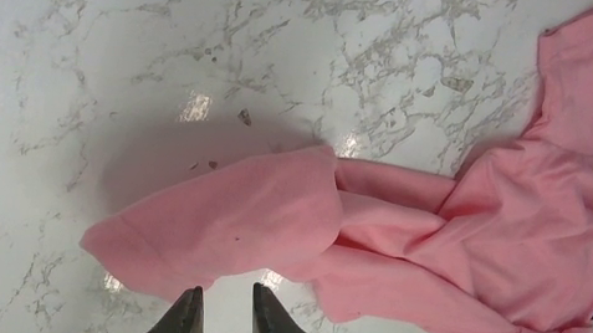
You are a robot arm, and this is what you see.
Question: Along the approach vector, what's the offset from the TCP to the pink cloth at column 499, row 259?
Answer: I'd say 17 cm.

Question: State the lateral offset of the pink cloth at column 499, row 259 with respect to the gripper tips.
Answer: 23 cm right, roughly.

